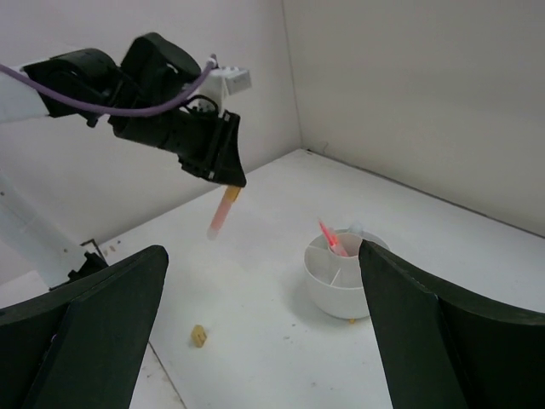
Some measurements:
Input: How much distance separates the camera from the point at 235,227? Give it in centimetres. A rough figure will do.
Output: 83
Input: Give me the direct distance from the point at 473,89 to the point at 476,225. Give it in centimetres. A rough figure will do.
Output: 28
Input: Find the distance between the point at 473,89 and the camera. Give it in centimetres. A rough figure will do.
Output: 66
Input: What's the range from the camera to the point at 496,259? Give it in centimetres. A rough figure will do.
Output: 63
